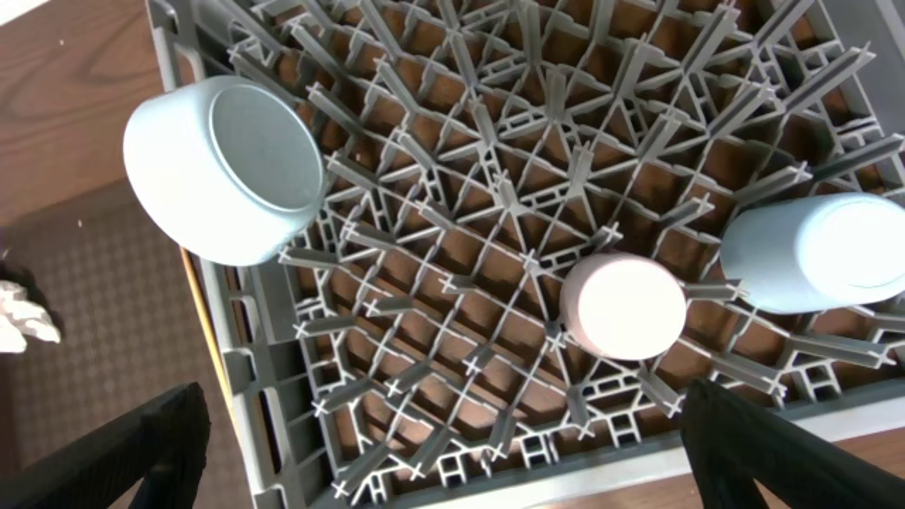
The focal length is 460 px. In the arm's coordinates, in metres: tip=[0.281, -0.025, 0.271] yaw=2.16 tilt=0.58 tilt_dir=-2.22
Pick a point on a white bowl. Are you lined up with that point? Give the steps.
White bowl: pixel (224, 161)
Where the gripper would land: (522, 336)
Gap right in the picture ≈ -0.145 m
Gap up in the picture ≈ 0.097 m
Picture right, in the arm's axes = (cos(yaw), sin(yaw)) = (cos(2.16), sin(2.16)) = (-0.556, 0.831)
Picture up, in the arm's axes = (-sin(yaw), cos(yaw)) = (-0.831, -0.556)
Move = gap right × picture right + gap up × picture up = -0.145 × (-0.556, 0.831) + 0.097 × (-0.831, -0.556) = (0.000, -0.174) m
New position = tip + move = (0.281, -0.025) + (0.000, -0.174) = (0.281, -0.199) m
Length of the move = √(0.000² + (-0.174)²) = 0.174 m
Lined up (within 0.02 m)? 0.174 ≥ 0.02, so no
